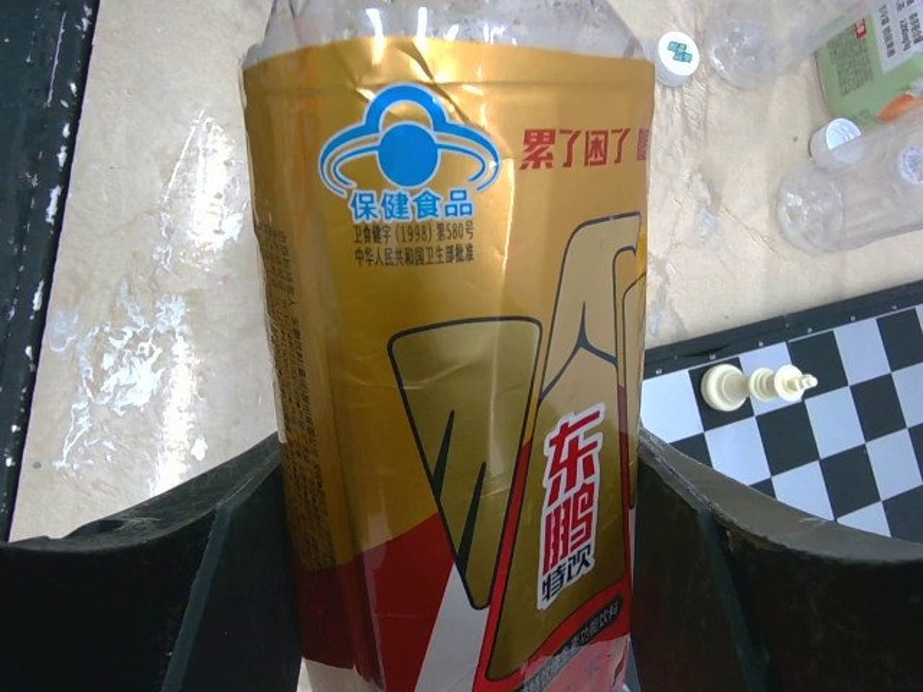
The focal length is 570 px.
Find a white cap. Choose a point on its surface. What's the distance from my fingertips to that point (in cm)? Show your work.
Where the fingertips would meet: at (467, 423), depth ≈ 14.9 cm
White cap: at (678, 58), depth ≈ 34.4 cm
Ahead = object depth - fingertip depth = 34.4 - 14.9 = 19.5 cm
Right of the fingertips ≈ 12.7 cm
Down from the fingertips ≈ -19.9 cm
Total distance = √(ahead² + right² + down²) = √(19.5² + 12.7² + (-19.9)²) = 30.6 cm
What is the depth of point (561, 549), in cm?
9.3
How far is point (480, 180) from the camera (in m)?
0.066
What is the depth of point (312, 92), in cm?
6.2
